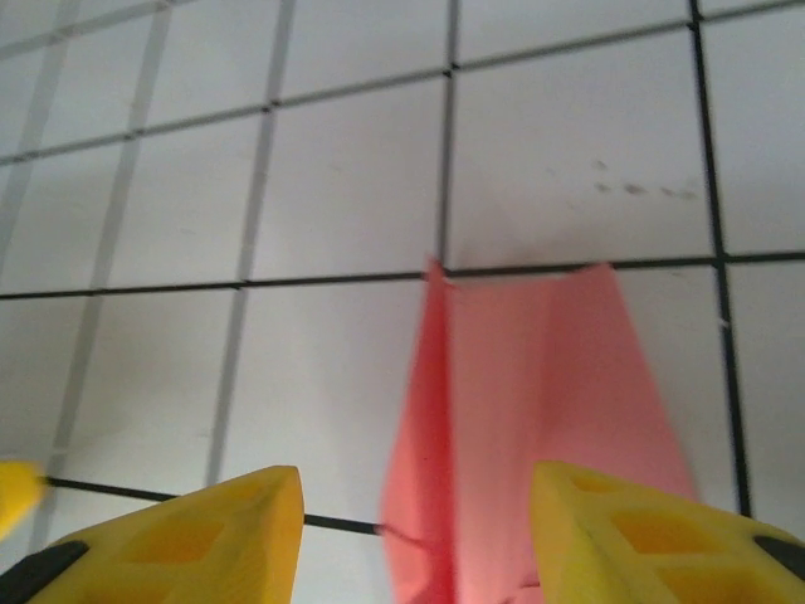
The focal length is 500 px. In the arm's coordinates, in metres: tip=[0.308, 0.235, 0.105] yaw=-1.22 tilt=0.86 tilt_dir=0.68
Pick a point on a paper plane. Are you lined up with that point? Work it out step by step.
Paper plane: pixel (541, 415)
Spot straight below the gripper: (505, 485)
Error right in the picture ≈ 0.015 m
Error up in the picture ≈ 0.023 m
Picture right, in the arm's axes = (cos(yaw), sin(yaw)) = (cos(-1.22), sin(-1.22)) = (0.344, -0.939)
Picture up, in the arm's axes = (-sin(yaw), cos(yaw)) = (0.939, 0.344)
Move = error right · picture right + error up · picture up = 0.015 · (0.344, -0.939) + 0.023 · (0.939, 0.344) = (0.027, -0.006) m
Goal = tip + move = (0.308, 0.235) + (0.027, -0.006) = (0.335, 0.229) m
Length of the move = √(0.027² + (-0.006)²) = 0.028 m
Lined up (within 0.02 m)? 0.028 ≥ 0.02, so no
